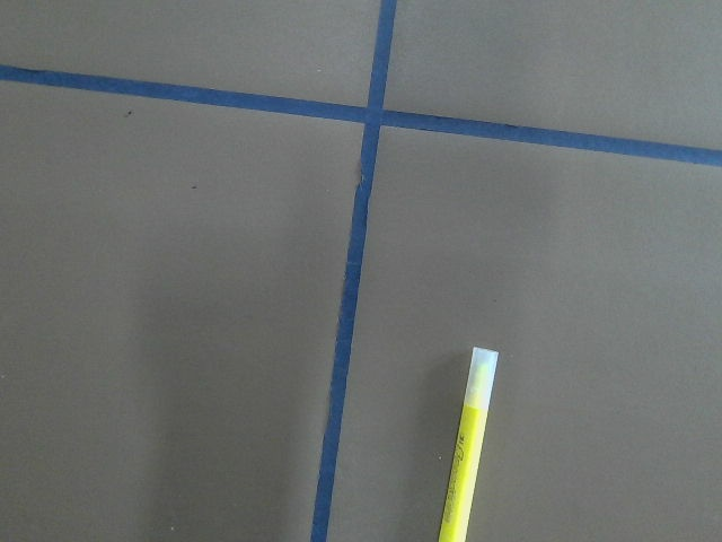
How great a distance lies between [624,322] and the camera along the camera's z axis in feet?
1.10

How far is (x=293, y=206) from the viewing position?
1.115ft

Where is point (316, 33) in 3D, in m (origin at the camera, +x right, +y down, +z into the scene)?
(-0.030, -0.155, 0.342)

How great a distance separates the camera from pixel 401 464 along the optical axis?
0.33m

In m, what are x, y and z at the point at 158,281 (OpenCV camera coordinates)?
(-0.133, 0.008, 0.340)

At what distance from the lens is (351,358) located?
0.34 meters

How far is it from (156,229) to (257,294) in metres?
0.08

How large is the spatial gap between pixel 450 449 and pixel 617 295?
0.15m

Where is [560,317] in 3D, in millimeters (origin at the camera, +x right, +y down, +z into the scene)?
(127, 31, 335)

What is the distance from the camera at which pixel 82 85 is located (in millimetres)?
344

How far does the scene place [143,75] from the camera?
0.34m

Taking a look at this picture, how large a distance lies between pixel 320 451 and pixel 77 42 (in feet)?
1.02

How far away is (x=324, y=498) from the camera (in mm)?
334

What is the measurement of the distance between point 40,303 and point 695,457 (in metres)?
0.43

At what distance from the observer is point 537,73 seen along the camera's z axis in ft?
1.11

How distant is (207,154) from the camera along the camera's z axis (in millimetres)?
341

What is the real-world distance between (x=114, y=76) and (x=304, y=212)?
0.15 meters
